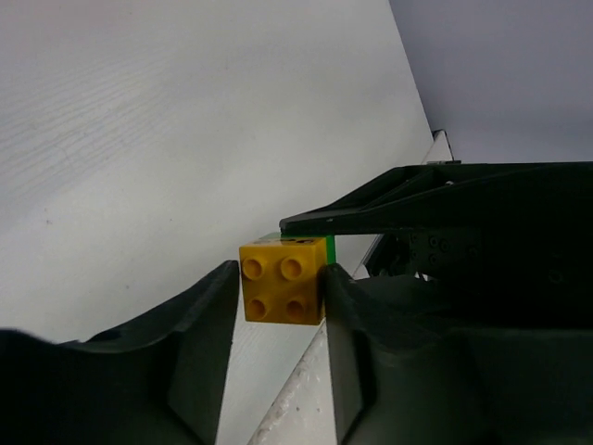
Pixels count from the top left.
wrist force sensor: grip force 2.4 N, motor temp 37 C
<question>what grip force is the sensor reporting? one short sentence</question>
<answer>The grip force is 2.4 N.</answer>
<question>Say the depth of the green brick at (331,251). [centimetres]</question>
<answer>16.1 cm.</answer>
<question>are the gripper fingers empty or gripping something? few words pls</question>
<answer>gripping something</answer>
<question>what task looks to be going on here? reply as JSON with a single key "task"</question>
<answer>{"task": "handling small studded toy bricks with the gripper"}</answer>
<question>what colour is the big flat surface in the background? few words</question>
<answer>white or light grey</answer>
